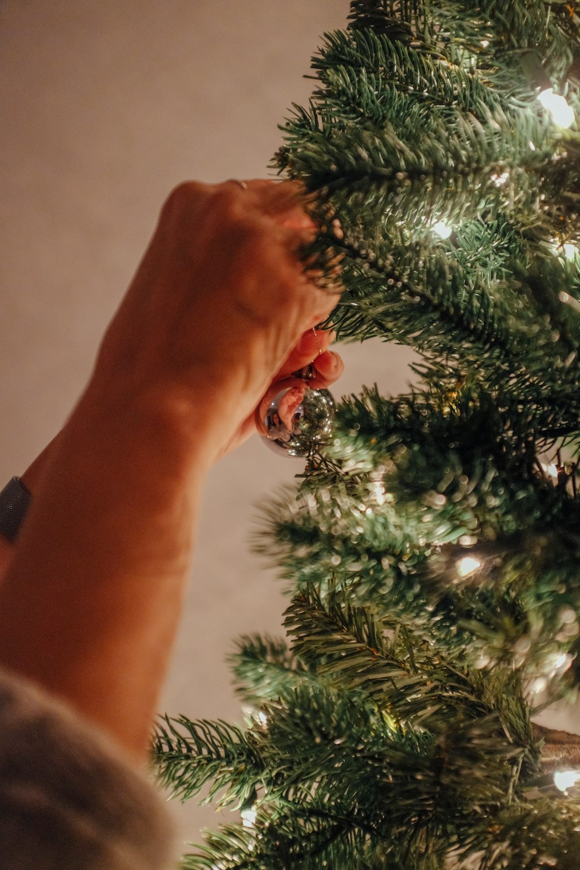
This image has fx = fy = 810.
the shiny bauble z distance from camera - 13 inches
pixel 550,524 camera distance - 9 inches
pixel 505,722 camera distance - 10 inches
